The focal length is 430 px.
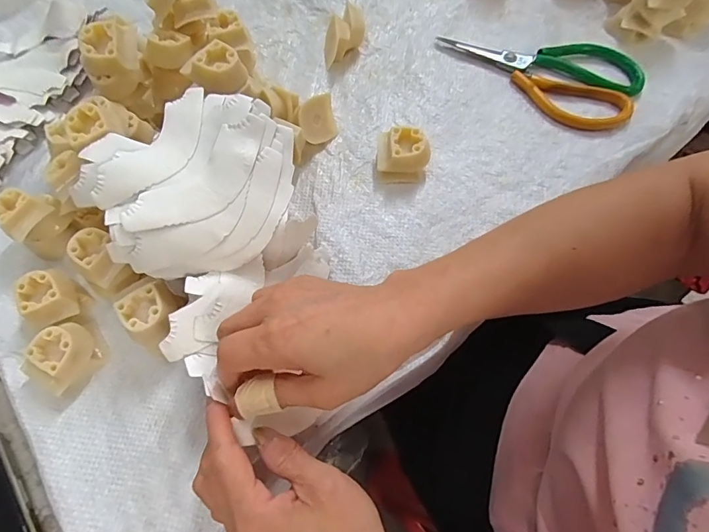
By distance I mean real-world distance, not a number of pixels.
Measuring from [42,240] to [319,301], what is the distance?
0.265 metres

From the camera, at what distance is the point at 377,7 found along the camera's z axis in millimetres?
481

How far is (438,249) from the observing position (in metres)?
0.361

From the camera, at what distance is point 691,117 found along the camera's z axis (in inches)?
17.24

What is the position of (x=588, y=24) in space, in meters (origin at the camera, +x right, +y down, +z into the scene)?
(0.250, -0.260, 0.485)

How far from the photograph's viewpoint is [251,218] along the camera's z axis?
0.294 meters

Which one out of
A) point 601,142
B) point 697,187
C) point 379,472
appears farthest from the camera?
point 379,472

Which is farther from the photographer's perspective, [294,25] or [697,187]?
[294,25]

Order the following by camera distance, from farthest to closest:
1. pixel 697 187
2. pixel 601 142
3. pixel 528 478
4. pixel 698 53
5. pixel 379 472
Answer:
pixel 379 472, pixel 698 53, pixel 601 142, pixel 528 478, pixel 697 187

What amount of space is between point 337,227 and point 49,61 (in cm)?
34.0

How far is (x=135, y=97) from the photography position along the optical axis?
14.27 inches

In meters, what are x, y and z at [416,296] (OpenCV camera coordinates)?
(0.034, 0.017, 0.246)

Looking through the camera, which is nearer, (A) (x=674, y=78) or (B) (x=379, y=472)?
(A) (x=674, y=78)

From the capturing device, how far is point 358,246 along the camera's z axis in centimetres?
36.1

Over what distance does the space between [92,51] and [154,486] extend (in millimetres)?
323

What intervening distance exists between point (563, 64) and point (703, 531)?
1.336 feet

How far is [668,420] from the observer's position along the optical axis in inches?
9.56

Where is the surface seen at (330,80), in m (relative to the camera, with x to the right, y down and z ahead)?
(-0.025, -0.190, 0.442)

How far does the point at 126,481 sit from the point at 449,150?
373 mm

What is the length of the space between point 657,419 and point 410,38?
15.88 inches

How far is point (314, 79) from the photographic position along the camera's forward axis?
443 millimetres

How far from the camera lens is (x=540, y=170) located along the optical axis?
39.8 cm
